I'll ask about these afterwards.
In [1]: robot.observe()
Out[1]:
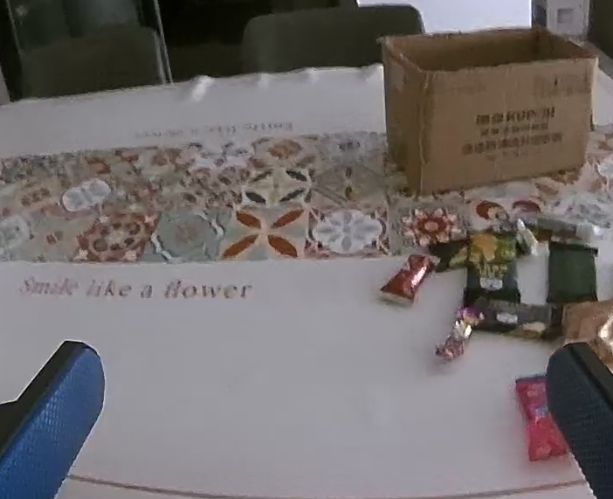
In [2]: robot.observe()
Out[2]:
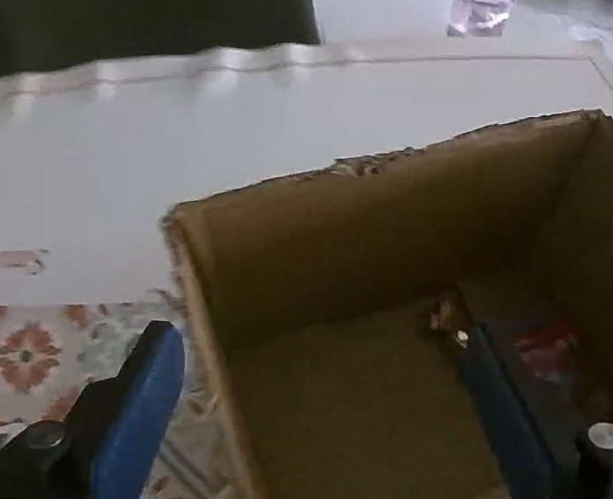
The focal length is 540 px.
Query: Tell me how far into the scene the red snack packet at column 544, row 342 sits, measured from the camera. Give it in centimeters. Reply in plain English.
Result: Roughly 32.1 cm.
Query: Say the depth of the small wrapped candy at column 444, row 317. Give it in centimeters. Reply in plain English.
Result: 33.8 cm from the camera.
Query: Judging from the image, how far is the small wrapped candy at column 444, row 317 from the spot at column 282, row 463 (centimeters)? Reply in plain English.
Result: That's roughly 13.7 cm.
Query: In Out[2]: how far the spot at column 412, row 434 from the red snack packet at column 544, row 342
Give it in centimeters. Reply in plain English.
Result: Just about 10.6 cm.
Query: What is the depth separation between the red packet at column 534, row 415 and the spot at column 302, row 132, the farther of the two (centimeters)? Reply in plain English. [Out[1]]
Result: Just about 42.9 cm.
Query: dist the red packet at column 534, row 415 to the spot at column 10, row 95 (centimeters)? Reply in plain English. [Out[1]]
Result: Close to 227.8 cm.
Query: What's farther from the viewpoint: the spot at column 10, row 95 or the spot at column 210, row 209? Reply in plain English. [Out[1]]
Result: The spot at column 10, row 95 lies farther out.
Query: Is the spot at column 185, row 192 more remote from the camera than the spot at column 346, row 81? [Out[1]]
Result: Nope.
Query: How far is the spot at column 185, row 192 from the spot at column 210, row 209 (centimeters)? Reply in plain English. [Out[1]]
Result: Approximately 6.0 cm.
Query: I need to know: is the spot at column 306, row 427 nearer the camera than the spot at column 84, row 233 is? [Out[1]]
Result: Yep.
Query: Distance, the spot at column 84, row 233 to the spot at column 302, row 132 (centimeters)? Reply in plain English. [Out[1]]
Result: It comes to 34.5 cm.
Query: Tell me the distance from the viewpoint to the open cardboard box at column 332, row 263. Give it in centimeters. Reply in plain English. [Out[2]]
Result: The depth is 27.5 cm.
